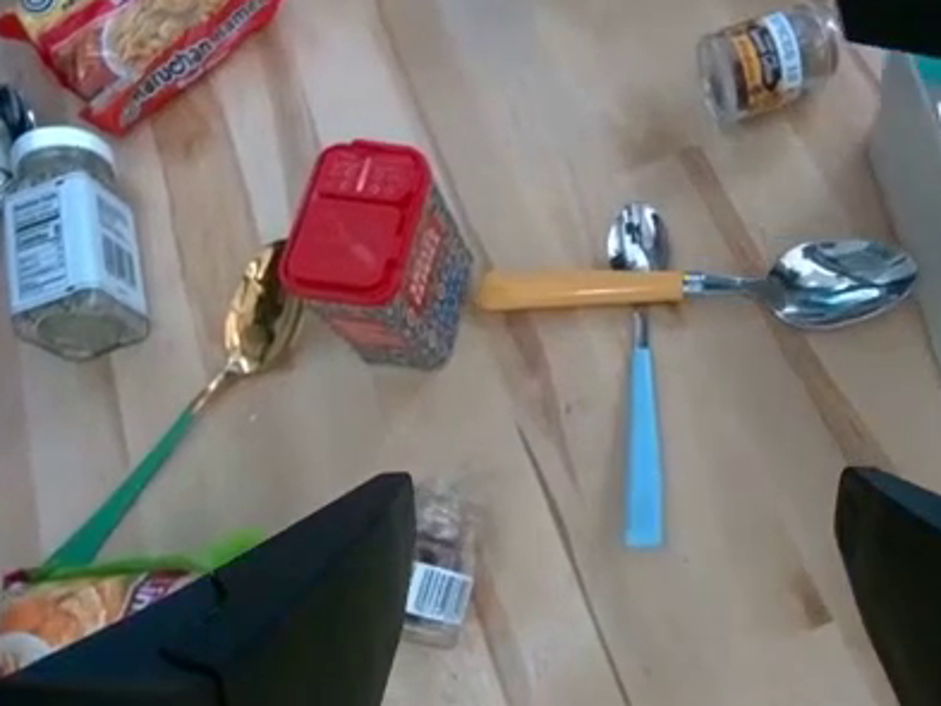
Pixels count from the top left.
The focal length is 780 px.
As viewed by the camera, the gripper fingers sit, relative to the red-capped spice jar @ (374, 266), on the right.
Since the yellow-and-red noodle packet @ (130, 22) won't move, the red-capped spice jar @ (374, 266) must go to the left in the image to meet it.
The photo shows the handle @ (530, 290), relative to the red-capped spice jar @ (374, 266), on the right.
Along the image's vertical axis, the red-capped spice jar @ (374, 266) is displaced from the yellow-and-red noodle packet @ (130, 22) in this direction: down.
The vertical direction in the picture that takes the yellow-and-red noodle packet @ (130, 22) to the handle @ (530, 290) is down.
